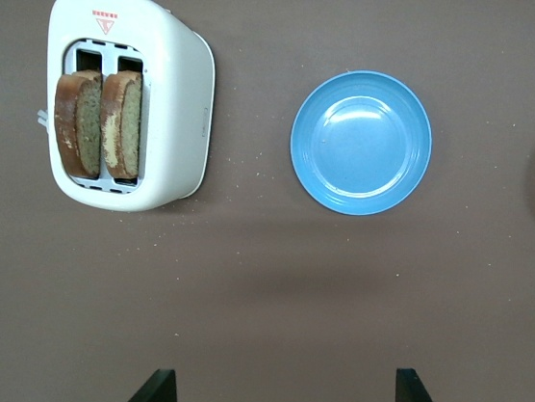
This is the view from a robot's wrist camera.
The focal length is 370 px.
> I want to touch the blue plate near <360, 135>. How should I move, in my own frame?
Getting the fingertips onto the blue plate near <360, 135> requires moving 8.0 cm right, 17.3 cm up and 39.0 cm forward.
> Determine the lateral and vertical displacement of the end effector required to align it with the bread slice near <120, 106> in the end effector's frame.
The in-plane displacement between the gripper axis and the bread slice near <120, 106> amounts to 16.6 cm left and 16.5 cm up.
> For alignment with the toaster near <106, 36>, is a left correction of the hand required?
Yes
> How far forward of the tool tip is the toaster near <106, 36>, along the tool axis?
For the fingertips to be even with the toaster near <106, 36>, the arm must advance 22.2 cm.
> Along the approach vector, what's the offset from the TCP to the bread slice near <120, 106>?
In the gripper's forward direction, the gap from the tips to the bread slice near <120, 106> measures 19.2 cm.
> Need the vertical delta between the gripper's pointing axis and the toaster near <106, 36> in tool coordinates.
Measured in the wrist cam image, the toaster near <106, 36>'s vertical distance from the end effector's aim line is 24.0 cm up.
